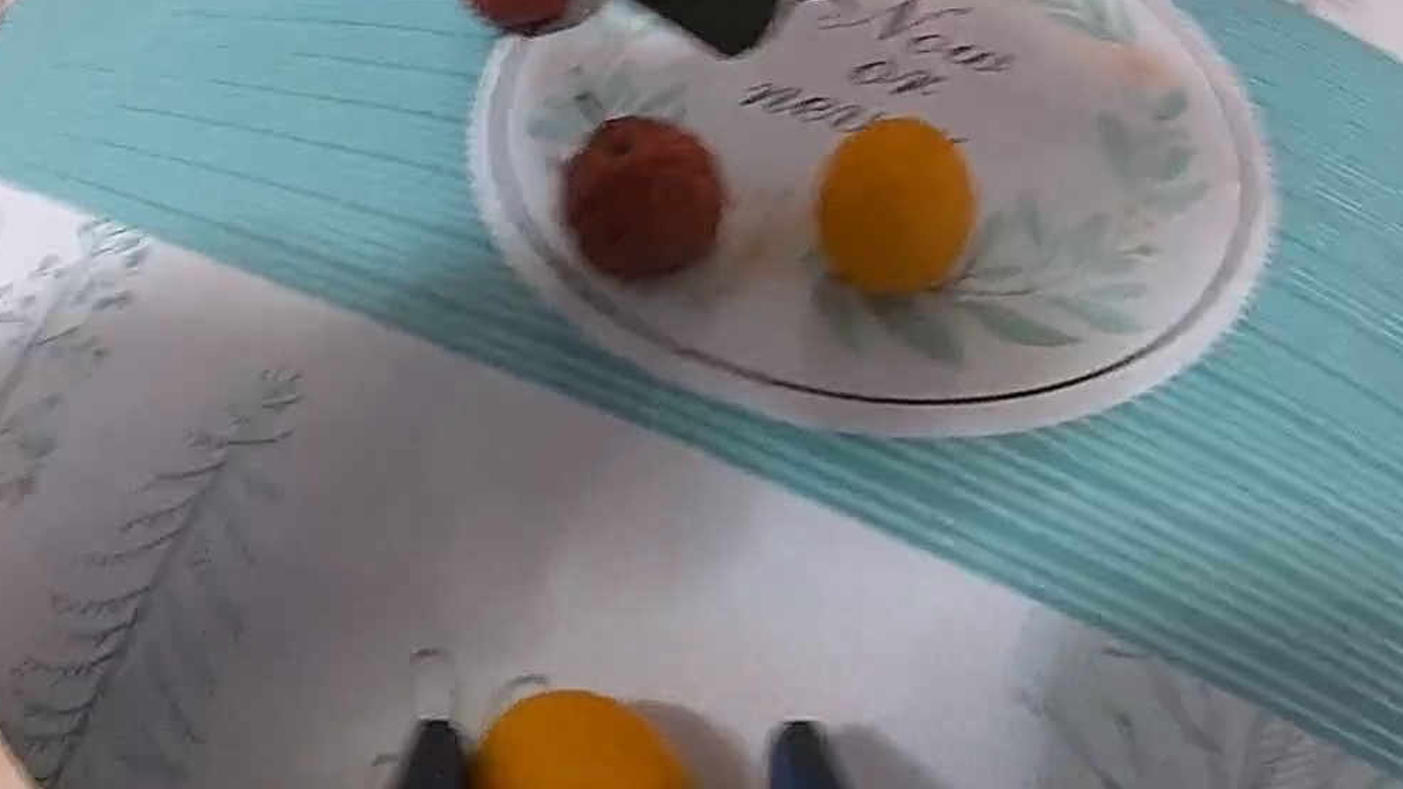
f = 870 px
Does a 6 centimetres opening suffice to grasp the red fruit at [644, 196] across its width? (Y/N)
Y
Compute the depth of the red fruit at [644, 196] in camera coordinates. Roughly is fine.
The distance between the lens and the red fruit at [644, 196] is 15 centimetres.
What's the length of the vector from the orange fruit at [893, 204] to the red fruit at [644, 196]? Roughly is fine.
The Euclidean distance from the orange fruit at [893, 204] to the red fruit at [644, 196] measures 5 centimetres.
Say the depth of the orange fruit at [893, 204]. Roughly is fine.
Looking through the camera, the orange fruit at [893, 204] is about 14 centimetres away.
